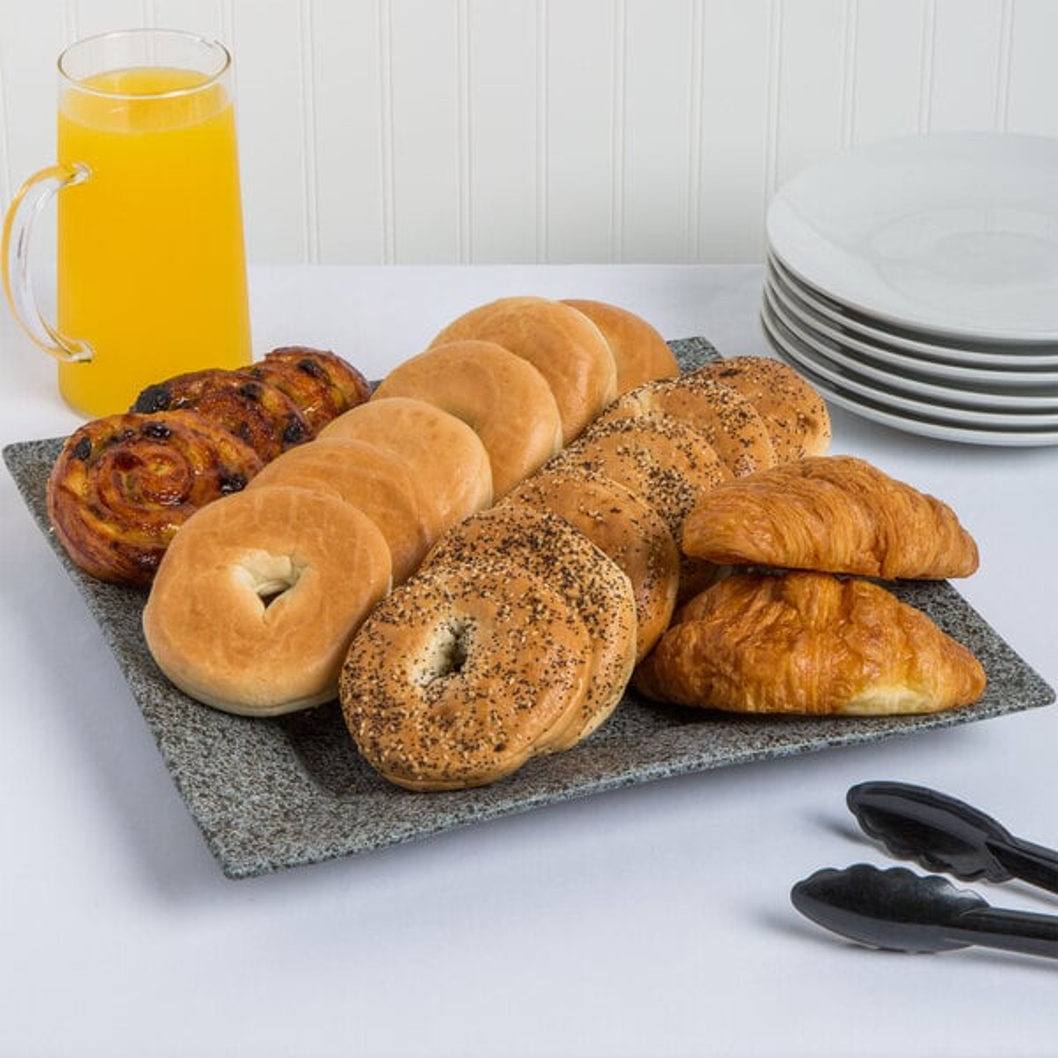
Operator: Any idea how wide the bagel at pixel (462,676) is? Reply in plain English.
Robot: In reality, the bagel at pixel (462,676) is 0.10 m wide.
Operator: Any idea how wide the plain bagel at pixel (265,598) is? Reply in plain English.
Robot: In reality, the plain bagel at pixel (265,598) is 0.11 m wide.
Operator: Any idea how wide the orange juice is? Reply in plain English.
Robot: In reality, the orange juice is 0.09 m wide.
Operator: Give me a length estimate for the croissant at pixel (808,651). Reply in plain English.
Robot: The longest visible dimension of the croissant at pixel (808,651) is 0.13 m.
